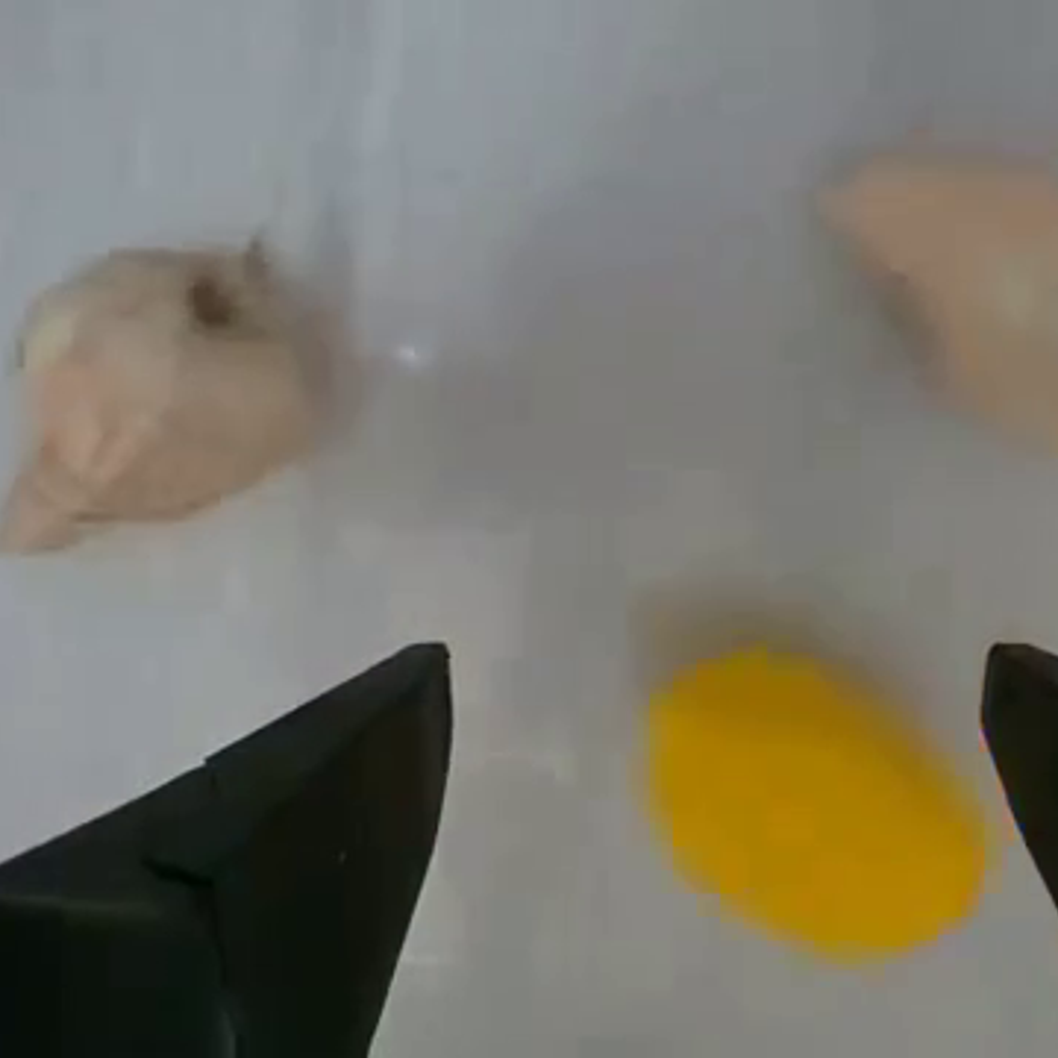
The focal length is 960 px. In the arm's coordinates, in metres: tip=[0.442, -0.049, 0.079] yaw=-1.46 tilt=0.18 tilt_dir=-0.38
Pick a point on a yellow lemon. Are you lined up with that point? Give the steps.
Yellow lemon: at (818, 818)
Spot straight below the gripper: (650, 555)
Offset right in the image ≈ 0.025 m
Offset up in the image ≈ -0.037 m
Image right, in the arm's axes = (cos(yaw), sin(yaw)) = (cos(-1.46), sin(-1.46)) = (0.111, -0.994)
Image up, in the arm's axes = (-sin(yaw), cos(yaw)) = (0.994, 0.111)
Move = offset right × image right + offset up × image up = 0.025 × (0.111, -0.994) + (-0.037) × (0.994, 0.111) = (-0.034, -0.029) m
New position = tip + move = (0.442, -0.049) + (-0.034, -0.029) = (0.408, -0.078) m
Distance to move = √((-0.034)² + (-0.029)²) = 0.045 m
Lined up (within 0.02 m)? 0.045 ≥ 0.02, so no
